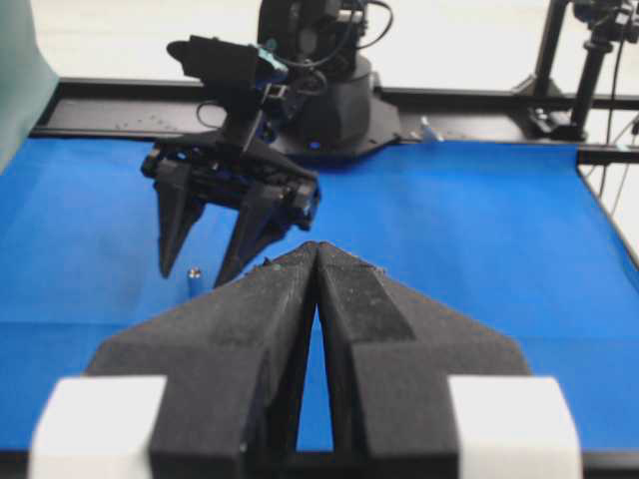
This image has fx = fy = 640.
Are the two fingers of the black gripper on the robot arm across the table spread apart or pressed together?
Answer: The two fingers are spread apart.
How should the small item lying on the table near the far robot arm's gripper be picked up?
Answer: It should be grasped gently by its sides with the fingertips, since it is small and lies flat on the surface.
Camera-wise, the black frame rail @ (x=479, y=100) or the point at (x=377, y=322), which is closer? Reply in plain English.
Answer: Pretty sure it's the point at (x=377, y=322).
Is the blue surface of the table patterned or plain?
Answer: The blue surface is largely plain, with only a faint straight line running across it.
